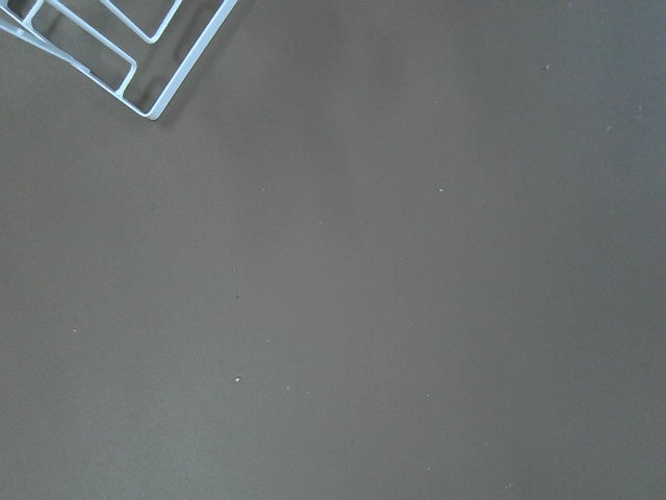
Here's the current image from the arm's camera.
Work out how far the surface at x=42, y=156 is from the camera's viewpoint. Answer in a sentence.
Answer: From where the picture was taken, the surface at x=42, y=156 is about 346 millimeters away.
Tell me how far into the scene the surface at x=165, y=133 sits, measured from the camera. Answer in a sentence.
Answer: The camera's distance to the surface at x=165, y=133 comes out to 342 millimeters.
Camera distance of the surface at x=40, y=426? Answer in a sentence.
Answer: The camera is separated from the surface at x=40, y=426 by 370 millimeters.
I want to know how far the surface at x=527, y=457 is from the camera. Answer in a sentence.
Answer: The camera depth at the surface at x=527, y=457 is 364 millimeters.
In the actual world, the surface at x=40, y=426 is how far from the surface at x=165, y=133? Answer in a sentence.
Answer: distance from the surface at x=40, y=426 to the surface at x=165, y=133 is roughly 244 millimeters
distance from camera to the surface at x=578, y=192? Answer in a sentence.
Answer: The surface at x=578, y=192 sits 341 millimeters from the camera.
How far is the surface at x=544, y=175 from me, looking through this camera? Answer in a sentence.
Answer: From the lens, the surface at x=544, y=175 is about 340 millimeters away.
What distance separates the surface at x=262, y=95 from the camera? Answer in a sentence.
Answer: The surface at x=262, y=95 sits 338 millimeters from the camera.
